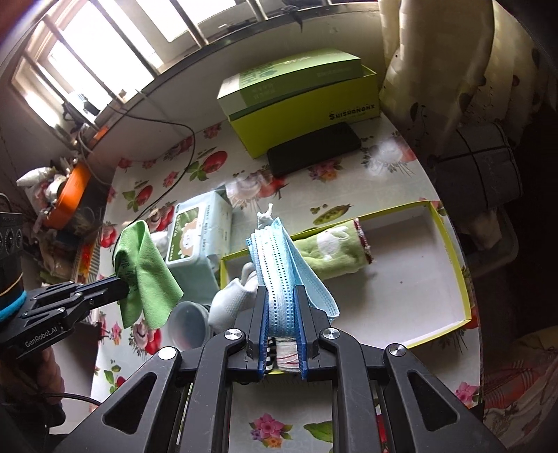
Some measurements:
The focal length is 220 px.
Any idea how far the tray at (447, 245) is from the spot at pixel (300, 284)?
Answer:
7.6 inches
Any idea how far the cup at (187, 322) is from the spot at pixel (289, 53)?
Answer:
21.1 inches
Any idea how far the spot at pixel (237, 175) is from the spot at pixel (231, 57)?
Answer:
11.1 inches
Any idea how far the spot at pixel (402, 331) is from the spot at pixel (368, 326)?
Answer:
1.7 inches
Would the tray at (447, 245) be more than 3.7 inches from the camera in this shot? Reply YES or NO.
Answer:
YES
